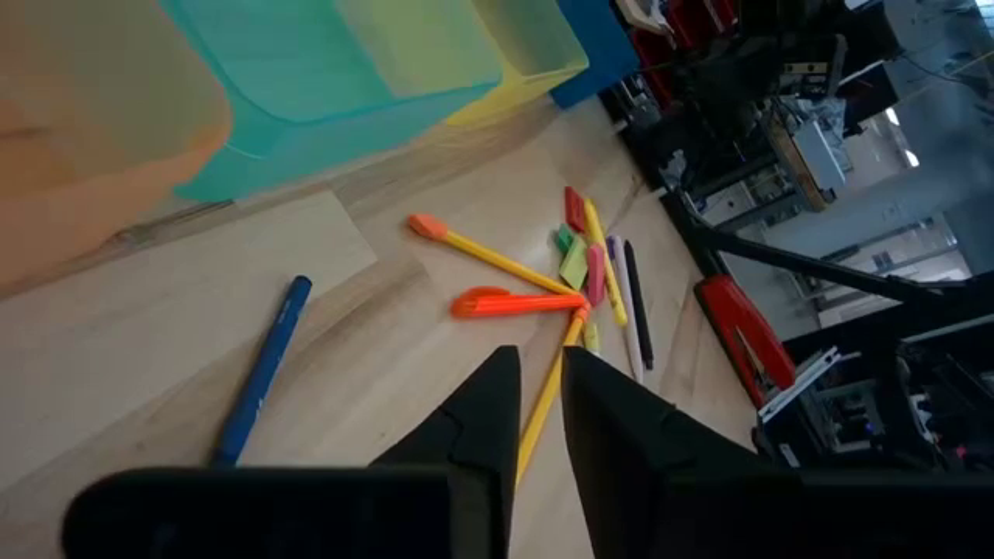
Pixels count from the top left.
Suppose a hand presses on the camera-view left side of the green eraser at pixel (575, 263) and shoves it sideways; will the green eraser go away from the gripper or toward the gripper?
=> away from the gripper
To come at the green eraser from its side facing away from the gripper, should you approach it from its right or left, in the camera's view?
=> right
